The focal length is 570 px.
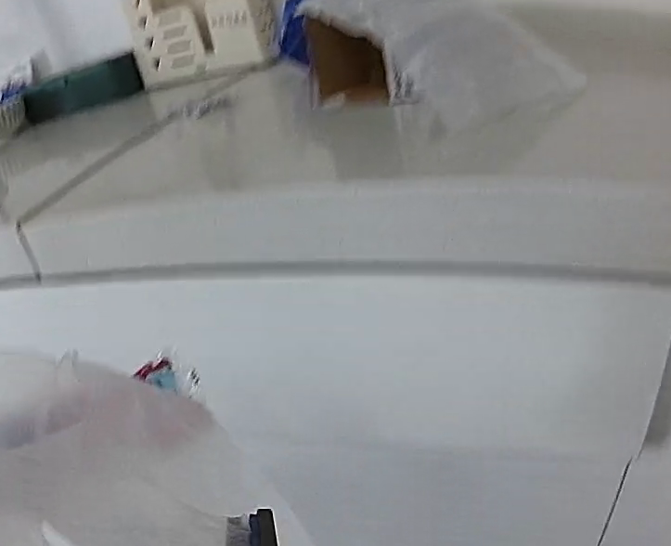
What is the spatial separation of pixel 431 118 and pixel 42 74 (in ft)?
2.895

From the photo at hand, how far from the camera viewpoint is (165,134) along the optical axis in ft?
1.749

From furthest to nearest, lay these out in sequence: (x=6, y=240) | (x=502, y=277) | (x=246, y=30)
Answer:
1. (x=246, y=30)
2. (x=6, y=240)
3. (x=502, y=277)

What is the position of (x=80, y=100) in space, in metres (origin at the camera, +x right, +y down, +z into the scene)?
(-0.406, -0.304, 0.860)

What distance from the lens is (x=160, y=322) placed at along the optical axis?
406mm

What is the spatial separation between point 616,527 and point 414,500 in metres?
0.192

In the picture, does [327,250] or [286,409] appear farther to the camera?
[286,409]

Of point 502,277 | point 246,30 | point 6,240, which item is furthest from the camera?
point 246,30

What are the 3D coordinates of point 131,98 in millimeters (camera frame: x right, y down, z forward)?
(-302, -282, 826)

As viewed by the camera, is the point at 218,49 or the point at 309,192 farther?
the point at 218,49

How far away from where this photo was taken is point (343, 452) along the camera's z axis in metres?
0.451

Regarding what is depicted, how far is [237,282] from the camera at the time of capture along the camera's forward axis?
37.0 cm

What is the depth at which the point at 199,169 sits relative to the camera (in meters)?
0.401

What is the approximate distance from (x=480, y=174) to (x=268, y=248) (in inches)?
5.25

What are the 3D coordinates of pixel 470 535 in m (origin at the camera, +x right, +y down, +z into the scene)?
(0.133, 0.233, 0.479)

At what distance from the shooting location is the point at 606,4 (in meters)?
0.713

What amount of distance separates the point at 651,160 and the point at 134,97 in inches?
29.40

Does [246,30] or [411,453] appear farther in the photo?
[246,30]

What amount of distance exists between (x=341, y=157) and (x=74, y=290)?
223mm

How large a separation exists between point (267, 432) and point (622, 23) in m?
0.757

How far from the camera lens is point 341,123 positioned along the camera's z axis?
439 mm

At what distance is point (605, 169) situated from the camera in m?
0.307

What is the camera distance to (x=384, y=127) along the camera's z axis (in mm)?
416
